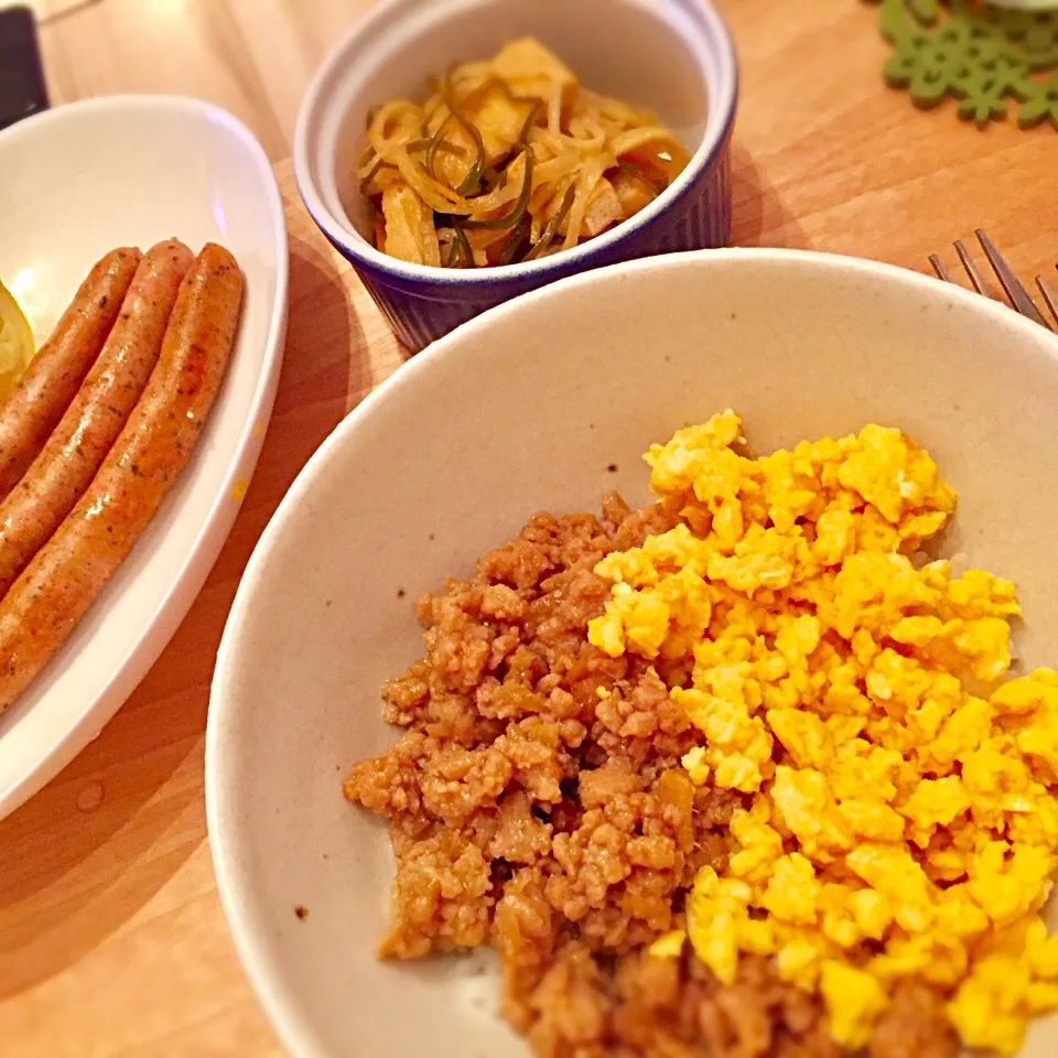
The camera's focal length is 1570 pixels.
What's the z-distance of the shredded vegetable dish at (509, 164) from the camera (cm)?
It's 33.7 centimetres away.
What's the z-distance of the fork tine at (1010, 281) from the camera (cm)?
It's 31.4 centimetres away.
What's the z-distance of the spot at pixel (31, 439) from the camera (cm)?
It's 35.0 centimetres away.
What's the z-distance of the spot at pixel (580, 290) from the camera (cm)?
It's 28.3 centimetres away.
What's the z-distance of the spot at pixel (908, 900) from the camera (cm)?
It's 25.7 centimetres away.
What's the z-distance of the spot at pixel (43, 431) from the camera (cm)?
It's 35.3 centimetres away.
